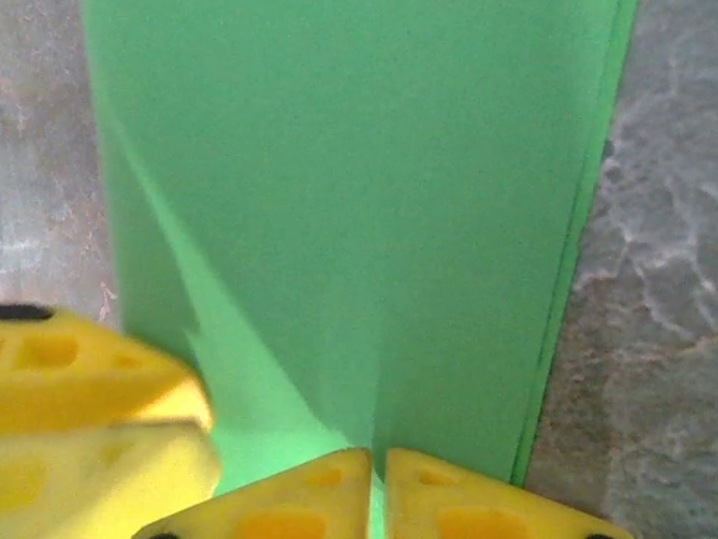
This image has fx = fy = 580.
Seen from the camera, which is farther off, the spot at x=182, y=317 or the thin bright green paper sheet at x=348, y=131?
The spot at x=182, y=317.

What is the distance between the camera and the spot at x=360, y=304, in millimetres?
It's about 86 millimetres away.

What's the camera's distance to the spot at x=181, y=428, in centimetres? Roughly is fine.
About 10 centimetres from the camera.

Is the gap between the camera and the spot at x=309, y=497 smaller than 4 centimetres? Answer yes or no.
No.

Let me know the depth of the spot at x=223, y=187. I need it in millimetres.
Depth: 100 millimetres.

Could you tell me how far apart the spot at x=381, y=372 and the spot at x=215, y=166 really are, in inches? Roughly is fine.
Around 2 inches, point to point.

